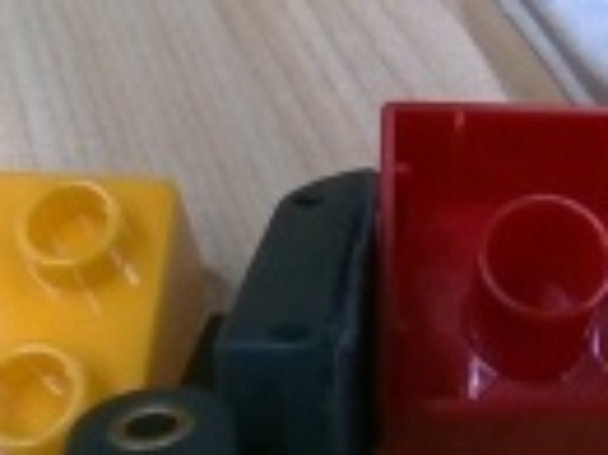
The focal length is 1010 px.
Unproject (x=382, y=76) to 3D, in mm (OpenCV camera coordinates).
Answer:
(10, -19, 128)

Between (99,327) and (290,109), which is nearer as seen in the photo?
(99,327)

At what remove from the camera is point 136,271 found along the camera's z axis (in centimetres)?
9.7

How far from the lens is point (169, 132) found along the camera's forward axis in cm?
12.6

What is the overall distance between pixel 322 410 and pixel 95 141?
0.069 meters

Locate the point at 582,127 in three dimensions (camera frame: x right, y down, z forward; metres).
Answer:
(0.025, -0.009, 0.086)

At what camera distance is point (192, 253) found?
98 mm

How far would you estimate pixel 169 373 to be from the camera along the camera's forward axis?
0.101 metres

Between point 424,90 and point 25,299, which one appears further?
point 424,90

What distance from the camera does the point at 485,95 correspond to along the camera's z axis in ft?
0.414

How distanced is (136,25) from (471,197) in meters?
0.061

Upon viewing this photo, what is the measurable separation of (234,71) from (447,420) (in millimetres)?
65

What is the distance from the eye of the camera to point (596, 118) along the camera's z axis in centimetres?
8.6

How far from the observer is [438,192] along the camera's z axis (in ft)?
0.305

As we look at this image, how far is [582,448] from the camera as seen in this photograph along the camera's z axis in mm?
83

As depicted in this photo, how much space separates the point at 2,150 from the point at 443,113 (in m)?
0.062

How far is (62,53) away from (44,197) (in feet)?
0.141

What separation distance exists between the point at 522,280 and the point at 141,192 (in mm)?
37

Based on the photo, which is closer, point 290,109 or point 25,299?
point 25,299

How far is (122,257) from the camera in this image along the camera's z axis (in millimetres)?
96

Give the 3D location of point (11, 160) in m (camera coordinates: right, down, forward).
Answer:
(-0.034, -0.008, 0.126)
